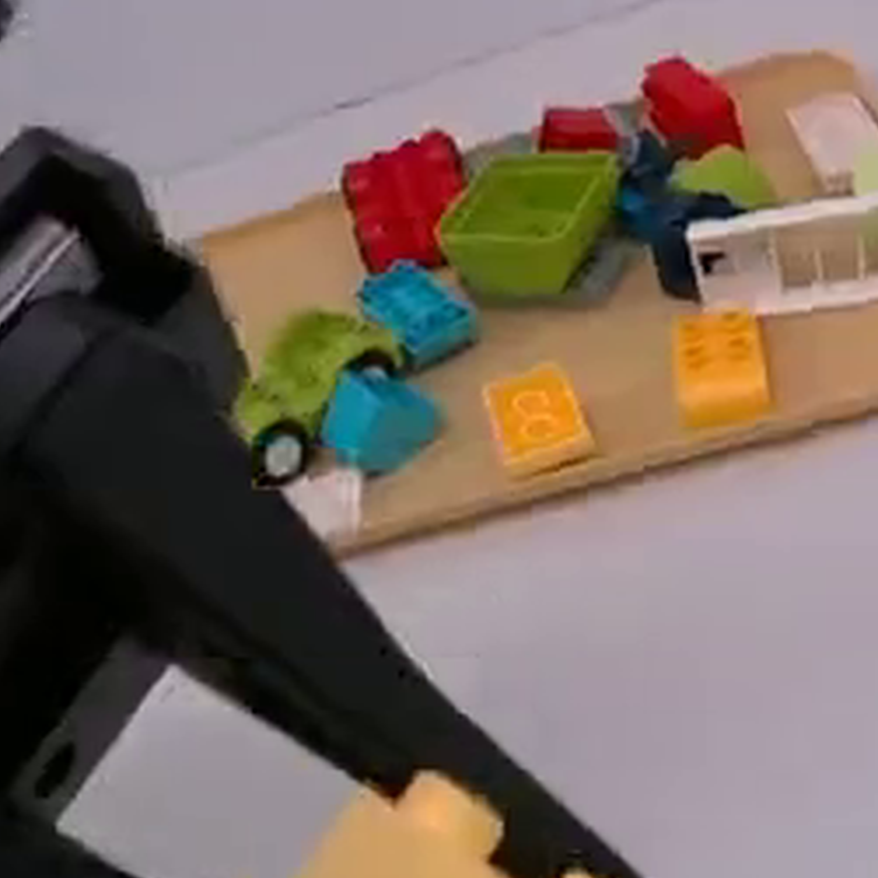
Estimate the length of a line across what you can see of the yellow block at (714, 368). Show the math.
Actual span ≈ 3.1 cm
Endpoints: (676, 374), (763, 362)
Apparent span = sqrt((763 - 676)^2 + (374 - 362)^2) = 88 px
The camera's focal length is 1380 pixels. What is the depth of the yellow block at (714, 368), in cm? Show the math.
Distance from the camera = focal length * actual span / apparent span = 1380 * 3.1 / 88 = 48.6 cm
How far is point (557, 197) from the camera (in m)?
0.604
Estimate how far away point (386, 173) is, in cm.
68.8
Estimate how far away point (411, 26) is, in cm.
82.1
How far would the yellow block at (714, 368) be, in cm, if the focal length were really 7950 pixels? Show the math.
Distance from the camera = focal length * actual span / apparent span = 7950 * 3.1 / 88 = 280.1 cm
